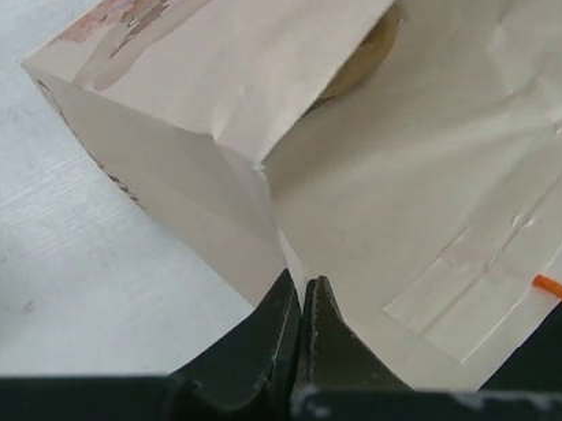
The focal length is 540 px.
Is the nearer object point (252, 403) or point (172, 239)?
point (252, 403)

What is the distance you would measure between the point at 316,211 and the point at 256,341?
209 millimetres

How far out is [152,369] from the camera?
1.239 ft

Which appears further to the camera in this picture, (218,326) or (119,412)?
(218,326)

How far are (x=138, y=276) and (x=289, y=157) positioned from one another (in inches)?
5.41

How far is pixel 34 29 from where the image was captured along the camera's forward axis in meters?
0.366

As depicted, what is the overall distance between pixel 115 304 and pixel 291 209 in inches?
5.97

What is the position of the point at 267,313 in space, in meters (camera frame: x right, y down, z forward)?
(-0.003, 0.021, 0.109)

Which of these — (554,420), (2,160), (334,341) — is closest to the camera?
(554,420)

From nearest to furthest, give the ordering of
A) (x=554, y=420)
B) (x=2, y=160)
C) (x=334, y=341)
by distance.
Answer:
1. (x=554, y=420)
2. (x=334, y=341)
3. (x=2, y=160)

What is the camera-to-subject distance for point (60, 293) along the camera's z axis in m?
0.368

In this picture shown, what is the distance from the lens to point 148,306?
0.378 m

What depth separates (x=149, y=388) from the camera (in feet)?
0.111

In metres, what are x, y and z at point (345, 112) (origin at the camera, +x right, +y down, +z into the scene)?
(0.040, -0.061, 0.335)

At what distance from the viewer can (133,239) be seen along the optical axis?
376mm

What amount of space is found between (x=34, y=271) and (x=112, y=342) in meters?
0.069

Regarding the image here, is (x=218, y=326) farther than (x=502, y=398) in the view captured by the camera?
Yes

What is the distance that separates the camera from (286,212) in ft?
0.998

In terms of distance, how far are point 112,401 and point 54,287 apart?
0.364m

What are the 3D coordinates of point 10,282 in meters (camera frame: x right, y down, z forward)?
(-0.176, 0.047, 0.362)

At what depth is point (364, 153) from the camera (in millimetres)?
317

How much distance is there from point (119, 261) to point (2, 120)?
0.385 feet

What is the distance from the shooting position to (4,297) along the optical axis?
1.186 feet
